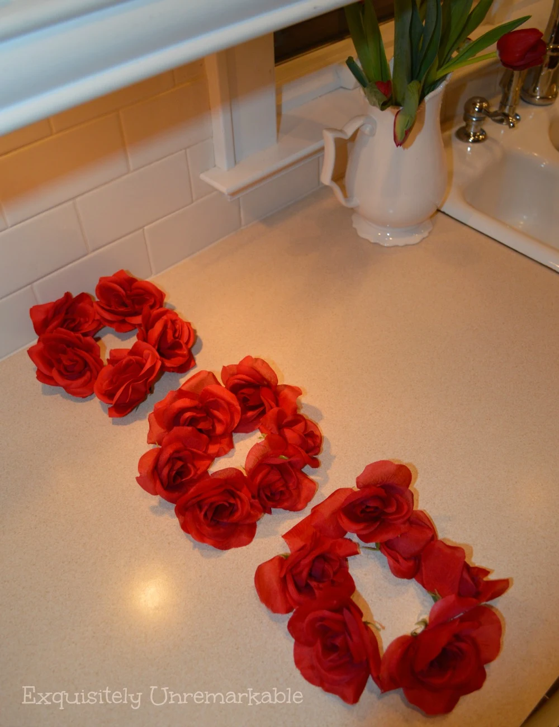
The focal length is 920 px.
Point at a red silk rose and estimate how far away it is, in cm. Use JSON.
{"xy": [444, 655], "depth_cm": 83.5}
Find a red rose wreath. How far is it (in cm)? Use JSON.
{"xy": [341, 620], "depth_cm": 83.6}
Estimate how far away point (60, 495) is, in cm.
96.2
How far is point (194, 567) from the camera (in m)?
0.91
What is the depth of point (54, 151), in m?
1.00
